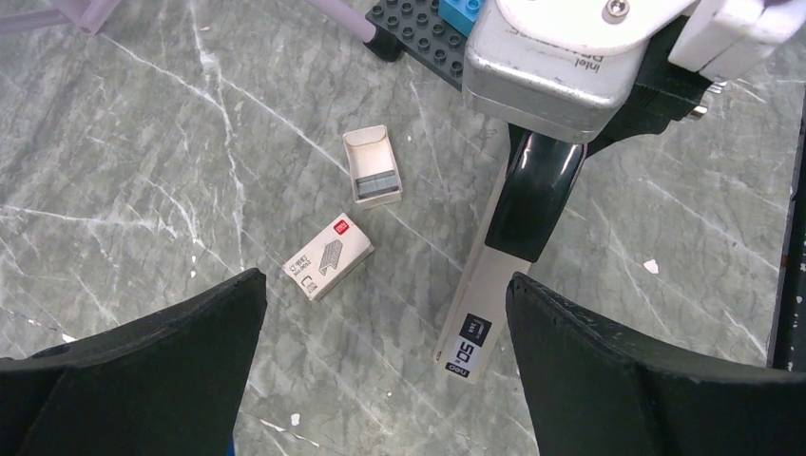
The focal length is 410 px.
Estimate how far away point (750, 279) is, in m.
0.252
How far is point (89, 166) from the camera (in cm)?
31.5
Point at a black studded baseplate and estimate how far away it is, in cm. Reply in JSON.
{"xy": [418, 33], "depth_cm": 31.0}
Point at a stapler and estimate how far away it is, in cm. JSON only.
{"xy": [518, 237], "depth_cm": 18.8}
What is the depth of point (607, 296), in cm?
25.7
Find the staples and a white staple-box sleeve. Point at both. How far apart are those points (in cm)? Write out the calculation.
Staples: at (376, 180), depth ≈ 28.7 cm
White staple-box sleeve: at (328, 256), depth ≈ 26.1 cm
Difference across the image ≈ 5.9 cm
Depth difference = 28.7 - 26.1 = 2.6 cm
Straight-line distance = sqrt(difference across the image^2 + depth difference^2) = sqrt(5.9^2 + 2.6^2) = 6.4 cm
